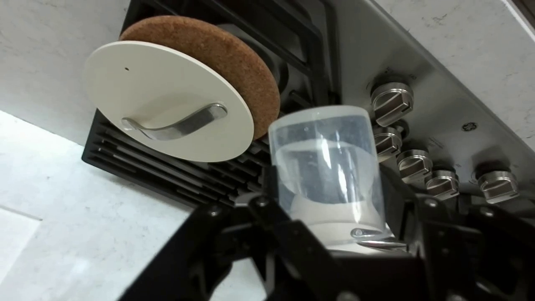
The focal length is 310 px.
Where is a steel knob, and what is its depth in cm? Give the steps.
Position in the image: (393, 102)
Edges: (388, 83), (397, 120)
Apparent span = √((397 − 388)² + (120 − 83)²) = 38 px
Real span ≈ 4.1 cm
Distance = focal length × real span / apparent span = 310 × 4.1 / 38 = 33.4 cm
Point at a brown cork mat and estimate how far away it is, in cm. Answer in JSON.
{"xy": [238, 62], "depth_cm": 28.9}
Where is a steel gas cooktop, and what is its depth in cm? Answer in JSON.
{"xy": [439, 96], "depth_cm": 33.9}
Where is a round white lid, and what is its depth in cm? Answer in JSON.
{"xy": [158, 92], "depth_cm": 33.4}
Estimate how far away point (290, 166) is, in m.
0.155
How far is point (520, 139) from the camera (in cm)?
37.8
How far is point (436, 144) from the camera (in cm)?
39.8
